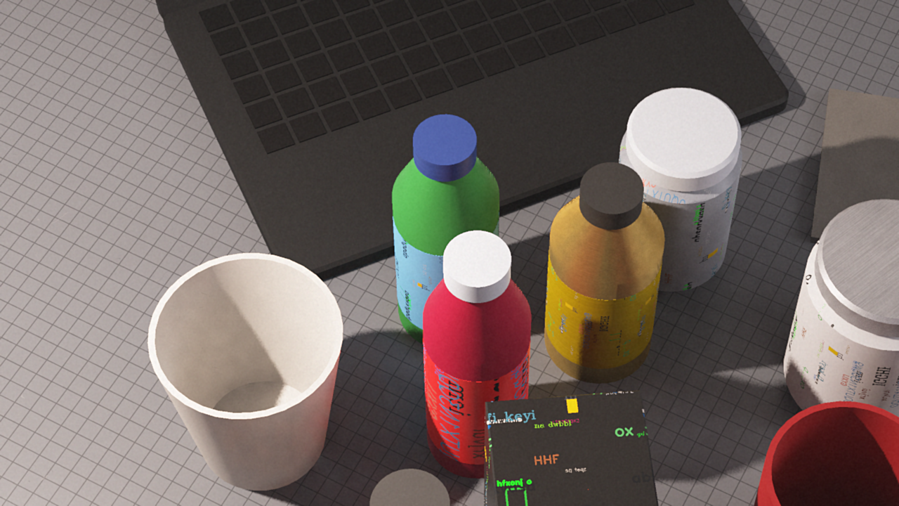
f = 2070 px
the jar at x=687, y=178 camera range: 101 cm
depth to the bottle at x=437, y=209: 98 cm
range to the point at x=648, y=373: 107 cm
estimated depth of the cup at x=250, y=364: 105 cm
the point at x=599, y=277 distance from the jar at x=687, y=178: 7 cm
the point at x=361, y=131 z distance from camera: 114 cm
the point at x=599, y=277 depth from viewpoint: 99 cm
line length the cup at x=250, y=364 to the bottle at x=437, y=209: 14 cm
